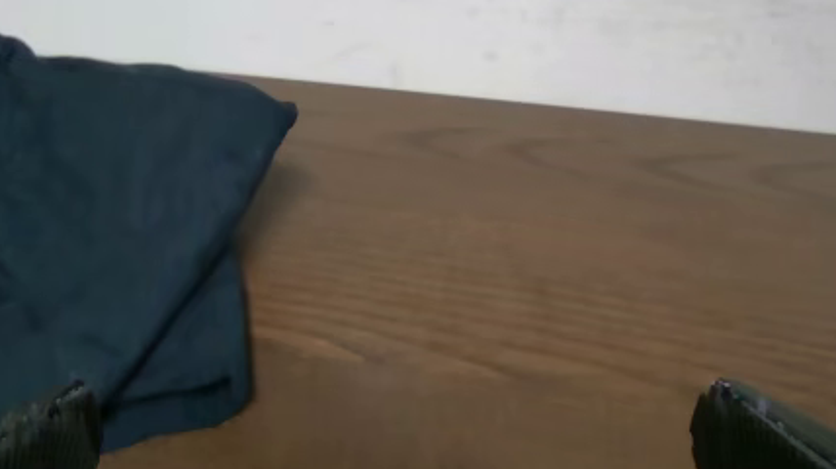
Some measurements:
Tool tip moves 10 centimetres along its heading. Still short of the garment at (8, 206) afterwards?
yes

How much do the fingers need to go left or right to get in line with the garment?
21.3 centimetres to the left

